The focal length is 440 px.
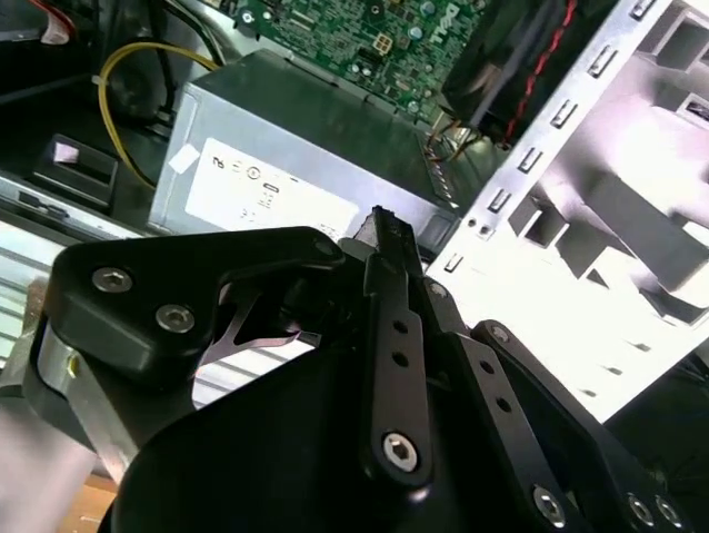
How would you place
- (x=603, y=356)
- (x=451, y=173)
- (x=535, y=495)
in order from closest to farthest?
(x=535, y=495) → (x=451, y=173) → (x=603, y=356)

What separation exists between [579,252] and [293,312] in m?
0.337

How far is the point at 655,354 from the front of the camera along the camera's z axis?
468 mm

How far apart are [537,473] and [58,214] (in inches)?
9.33

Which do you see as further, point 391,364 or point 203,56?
point 203,56

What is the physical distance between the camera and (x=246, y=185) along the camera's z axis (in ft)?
0.704

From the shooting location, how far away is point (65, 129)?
0.954ft

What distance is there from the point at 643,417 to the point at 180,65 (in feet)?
6.634

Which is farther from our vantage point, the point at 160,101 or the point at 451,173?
the point at 160,101

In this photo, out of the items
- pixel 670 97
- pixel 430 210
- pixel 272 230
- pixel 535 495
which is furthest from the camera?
pixel 670 97

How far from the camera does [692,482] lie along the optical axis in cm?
194.8

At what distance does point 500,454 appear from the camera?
2.86 inches

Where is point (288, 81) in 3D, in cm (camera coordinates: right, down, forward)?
(-4.1, -11.6, 27.4)

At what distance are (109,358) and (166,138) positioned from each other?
0.329m

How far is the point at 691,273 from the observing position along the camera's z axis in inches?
9.69

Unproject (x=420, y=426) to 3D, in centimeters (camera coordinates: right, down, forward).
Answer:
(1.1, 2.6, 7.2)

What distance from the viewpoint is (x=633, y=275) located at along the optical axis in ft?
1.337

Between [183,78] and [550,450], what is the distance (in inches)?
13.60

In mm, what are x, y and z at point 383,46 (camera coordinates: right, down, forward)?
(20, -151, 300)

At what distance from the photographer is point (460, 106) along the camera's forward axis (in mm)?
235

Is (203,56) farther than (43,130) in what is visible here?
Yes

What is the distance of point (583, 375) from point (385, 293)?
1.534ft

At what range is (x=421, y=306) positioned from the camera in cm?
12.1
